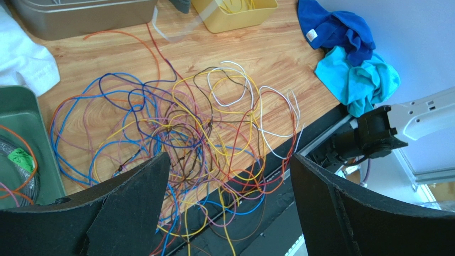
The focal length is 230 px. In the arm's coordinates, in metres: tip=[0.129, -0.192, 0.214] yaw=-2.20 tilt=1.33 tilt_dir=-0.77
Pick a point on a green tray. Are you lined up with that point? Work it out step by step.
Green tray: pixel (21, 117)
Where the gripper would land if lowered vertically: (154, 196)
Gap right in the image ~ -0.166 m
Gap up in the image ~ 0.075 m
Image right, in the arm's axes = (cos(yaw), sin(yaw)) = (cos(-2.20), sin(-2.20)) = (-0.589, -0.808)
Image up, in the arm's axes = (-sin(yaw), cos(yaw)) = (0.808, -0.589)
Move = gap right * image right + gap up * image up = -0.166 * (-0.589, -0.808) + 0.075 * (0.808, -0.589) = (0.158, 0.090) m
Goal = tip + move = (0.129, -0.192) + (0.158, 0.090) = (0.287, -0.102) m
Length of the move = sqrt(0.158**2 + 0.090**2) = 0.182 m
Lined up (within 0.02 m)? 0.182 >= 0.02, so no
